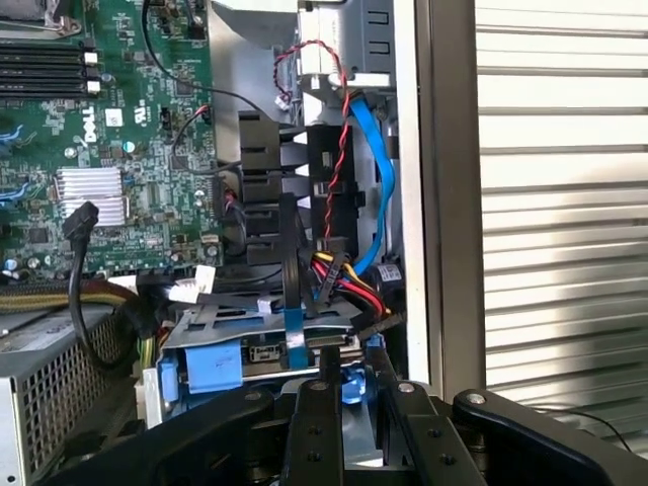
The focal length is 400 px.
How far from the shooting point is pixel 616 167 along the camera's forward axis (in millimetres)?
423

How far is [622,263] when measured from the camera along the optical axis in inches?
17.14

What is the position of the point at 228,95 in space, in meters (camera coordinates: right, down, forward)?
(-0.080, -0.127, 0.333)

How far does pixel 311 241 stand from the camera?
0.856 feet

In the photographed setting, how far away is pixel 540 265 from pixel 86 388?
0.42 m

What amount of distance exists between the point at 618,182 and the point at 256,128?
39.8 cm

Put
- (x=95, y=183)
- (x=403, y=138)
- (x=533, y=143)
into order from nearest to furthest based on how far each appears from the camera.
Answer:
1. (x=403, y=138)
2. (x=95, y=183)
3. (x=533, y=143)

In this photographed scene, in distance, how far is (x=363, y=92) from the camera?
0.22 m

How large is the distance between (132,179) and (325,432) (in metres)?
0.29

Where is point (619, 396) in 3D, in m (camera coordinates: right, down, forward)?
(0.335, 0.169, 0.447)

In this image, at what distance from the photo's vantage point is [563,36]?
40.1 cm

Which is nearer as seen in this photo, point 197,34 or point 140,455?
point 140,455

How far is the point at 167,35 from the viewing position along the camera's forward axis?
31.3cm

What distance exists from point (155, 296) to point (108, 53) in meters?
0.19

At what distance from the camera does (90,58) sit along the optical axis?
0.29 meters

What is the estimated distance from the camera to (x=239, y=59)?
1.100ft

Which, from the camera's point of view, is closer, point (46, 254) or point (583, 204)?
point (46, 254)
